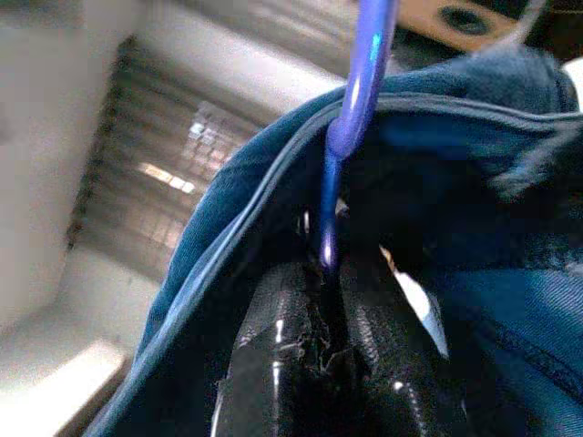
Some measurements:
What's the depth to the purple shaft near (330, 228)?
Roughly 8.2 cm.
Quick one: depth of point (387, 295)?
Roughly 6.8 cm.
Given point (534, 284) and point (348, 159), return the one farther from the camera.
Point (534, 284).
Depth check: which is nearer the camera, point (173, 269) or point (401, 333)?
Point (401, 333).
What is the distance between the camera and point (484, 333)?
Roughly 10.5 cm.
Quick one: depth of point (575, 367)?
Roughly 8.9 cm.
